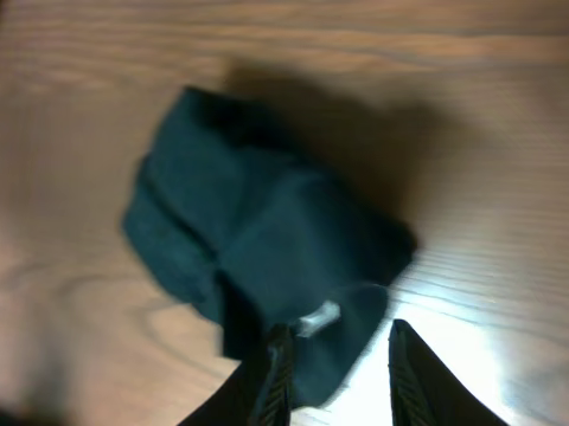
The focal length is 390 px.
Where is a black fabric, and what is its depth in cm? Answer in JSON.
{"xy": [261, 243], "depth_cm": 21.7}
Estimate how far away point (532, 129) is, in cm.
23.2
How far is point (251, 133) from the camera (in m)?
0.247
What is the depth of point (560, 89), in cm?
22.5
